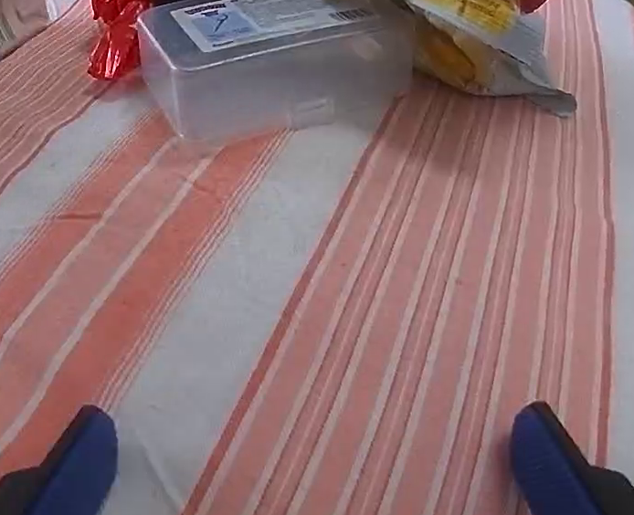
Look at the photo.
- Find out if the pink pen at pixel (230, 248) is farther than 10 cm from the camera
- This image doesn't seem to have a pink pen in it.
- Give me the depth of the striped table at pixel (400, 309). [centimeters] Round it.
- roughly 14 cm
